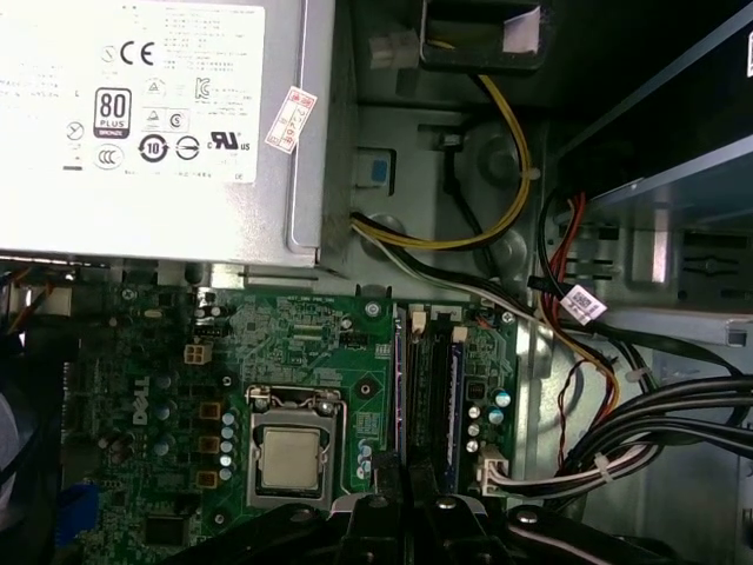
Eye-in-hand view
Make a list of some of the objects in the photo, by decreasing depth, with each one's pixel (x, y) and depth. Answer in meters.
green motherboard: [193, 414]; 0.250 m
white cable connector: [492, 463]; 0.229 m
black cable bundle: [644, 420]; 0.187 m
white cable connector: [395, 50]; 0.179 m
silver CPU processor: [217, 132]; 0.110 m

